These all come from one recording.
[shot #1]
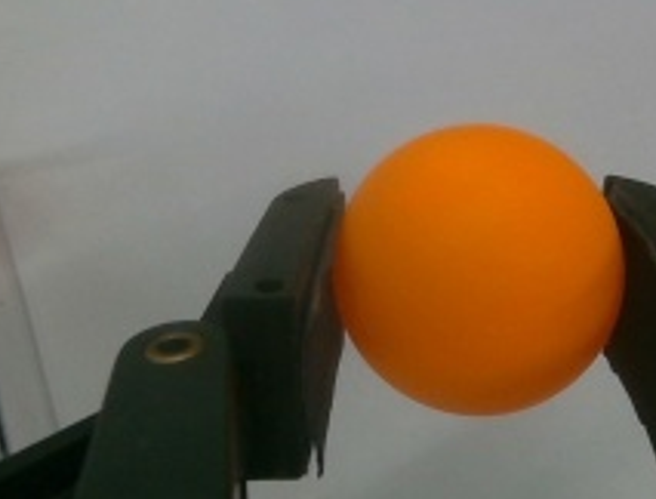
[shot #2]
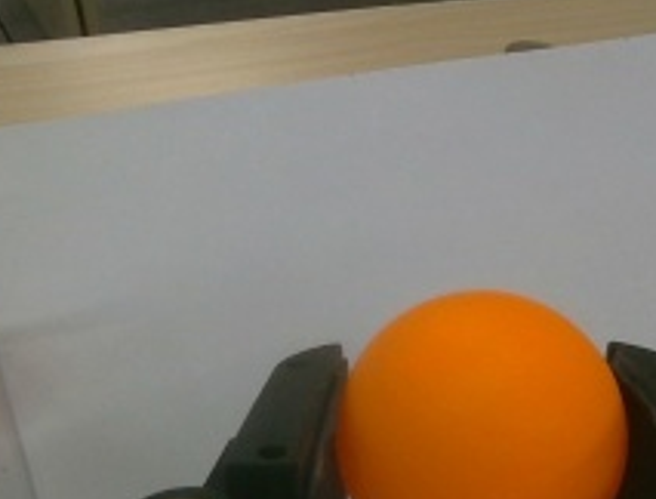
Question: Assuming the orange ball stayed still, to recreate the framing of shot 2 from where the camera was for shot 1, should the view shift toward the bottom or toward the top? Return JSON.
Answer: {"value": "toward the top"}

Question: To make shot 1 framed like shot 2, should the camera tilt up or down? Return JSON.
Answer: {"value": "up"}

